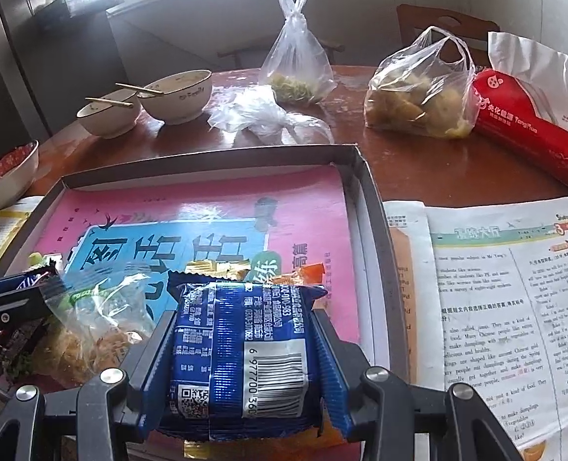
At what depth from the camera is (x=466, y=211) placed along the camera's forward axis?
22.7 cm

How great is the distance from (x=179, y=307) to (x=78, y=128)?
1.993 ft

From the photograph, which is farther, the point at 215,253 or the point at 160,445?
the point at 215,253

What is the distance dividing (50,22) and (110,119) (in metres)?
0.671

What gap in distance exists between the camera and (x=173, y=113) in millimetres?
382

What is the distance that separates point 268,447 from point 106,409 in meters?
0.075

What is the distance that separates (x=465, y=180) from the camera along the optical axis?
26.0 centimetres

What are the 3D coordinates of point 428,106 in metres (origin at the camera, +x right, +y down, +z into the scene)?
(0.167, -0.140, 0.295)

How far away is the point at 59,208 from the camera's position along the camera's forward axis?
252 mm

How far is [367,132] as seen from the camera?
0.338 m

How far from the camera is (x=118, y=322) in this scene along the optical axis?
12.2 centimetres

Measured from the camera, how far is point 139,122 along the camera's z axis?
442 millimetres

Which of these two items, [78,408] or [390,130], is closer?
[78,408]

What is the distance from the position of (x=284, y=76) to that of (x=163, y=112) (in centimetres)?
17.9

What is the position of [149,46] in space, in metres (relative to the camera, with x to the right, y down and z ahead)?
(-0.551, -0.804, 1.034)

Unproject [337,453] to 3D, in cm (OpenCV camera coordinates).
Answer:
(2.7, 9.8, 10.6)

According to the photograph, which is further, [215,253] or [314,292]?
[215,253]

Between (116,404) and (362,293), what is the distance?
14.3cm

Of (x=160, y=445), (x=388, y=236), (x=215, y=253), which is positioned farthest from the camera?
(x=215, y=253)

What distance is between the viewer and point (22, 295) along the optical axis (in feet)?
0.370

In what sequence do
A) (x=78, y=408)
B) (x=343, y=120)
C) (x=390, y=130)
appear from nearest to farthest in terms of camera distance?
(x=78, y=408), (x=390, y=130), (x=343, y=120)

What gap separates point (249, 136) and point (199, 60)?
1.006 meters

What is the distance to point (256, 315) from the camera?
108 mm
